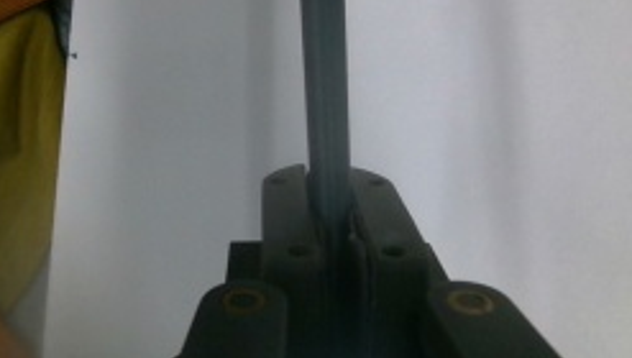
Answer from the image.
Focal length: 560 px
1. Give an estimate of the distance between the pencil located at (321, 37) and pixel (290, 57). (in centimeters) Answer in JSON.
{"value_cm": 8.9}
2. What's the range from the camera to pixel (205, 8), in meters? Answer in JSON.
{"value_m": 0.176}
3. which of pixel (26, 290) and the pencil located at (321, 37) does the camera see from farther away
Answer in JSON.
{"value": "pixel (26, 290)"}
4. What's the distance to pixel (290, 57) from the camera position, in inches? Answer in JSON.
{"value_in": 6.8}
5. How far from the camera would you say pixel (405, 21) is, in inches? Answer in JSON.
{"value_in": 6.8}
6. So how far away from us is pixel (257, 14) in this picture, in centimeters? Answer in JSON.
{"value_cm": 17.5}
